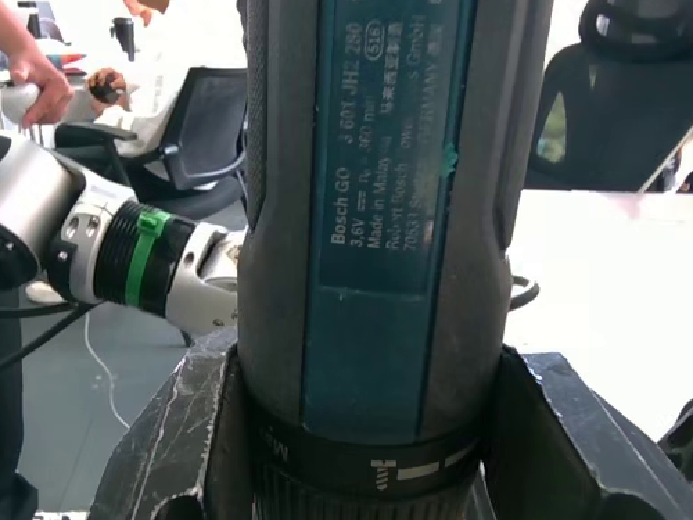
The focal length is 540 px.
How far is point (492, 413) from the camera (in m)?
0.080
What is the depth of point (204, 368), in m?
0.074
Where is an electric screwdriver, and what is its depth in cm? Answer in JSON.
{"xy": [398, 60], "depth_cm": 5.7}
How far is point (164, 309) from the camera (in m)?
0.274
